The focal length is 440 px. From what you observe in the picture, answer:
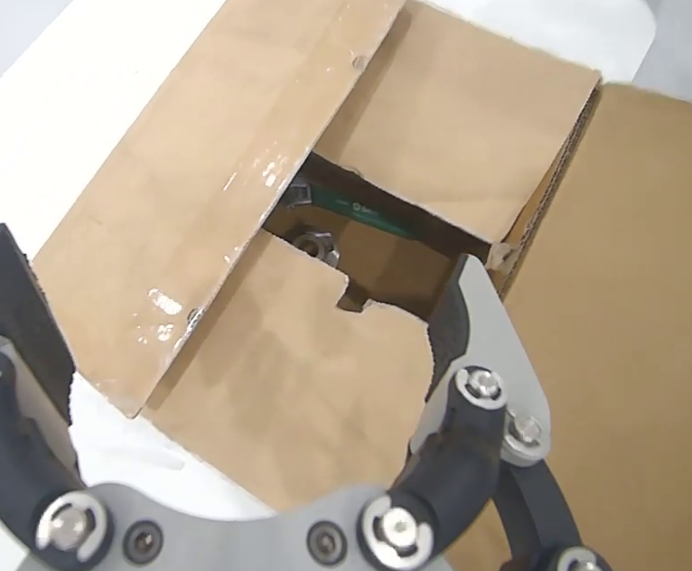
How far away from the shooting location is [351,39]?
25.6 centimetres

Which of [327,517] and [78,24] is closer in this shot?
[327,517]

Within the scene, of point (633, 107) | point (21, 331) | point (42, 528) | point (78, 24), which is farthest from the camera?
point (78, 24)

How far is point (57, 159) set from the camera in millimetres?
407

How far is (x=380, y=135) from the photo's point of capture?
0.29 m

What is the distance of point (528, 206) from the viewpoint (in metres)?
0.28

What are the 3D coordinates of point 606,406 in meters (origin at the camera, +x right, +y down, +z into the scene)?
(0.117, 0.054, 0.229)

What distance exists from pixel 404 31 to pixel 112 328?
265mm

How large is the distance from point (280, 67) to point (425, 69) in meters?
0.10

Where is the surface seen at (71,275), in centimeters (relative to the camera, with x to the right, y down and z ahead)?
(-15.8, -0.4, 22.5)

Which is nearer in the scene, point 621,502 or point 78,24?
point 621,502

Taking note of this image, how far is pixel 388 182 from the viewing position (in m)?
0.29

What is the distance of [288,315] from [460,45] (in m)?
0.21

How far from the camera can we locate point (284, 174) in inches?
9.16

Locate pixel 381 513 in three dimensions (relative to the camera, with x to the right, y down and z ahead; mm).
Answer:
(5, 33, 67)

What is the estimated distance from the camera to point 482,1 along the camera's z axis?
0.48 meters

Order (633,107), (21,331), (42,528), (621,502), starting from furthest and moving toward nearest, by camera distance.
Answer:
(633,107) > (621,502) > (21,331) > (42,528)

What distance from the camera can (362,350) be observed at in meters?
0.24

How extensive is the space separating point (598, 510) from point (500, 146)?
194mm

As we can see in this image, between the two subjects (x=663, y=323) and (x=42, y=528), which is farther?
(x=663, y=323)

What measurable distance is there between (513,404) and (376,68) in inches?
9.98

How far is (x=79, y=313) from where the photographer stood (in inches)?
8.67

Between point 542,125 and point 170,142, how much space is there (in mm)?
227
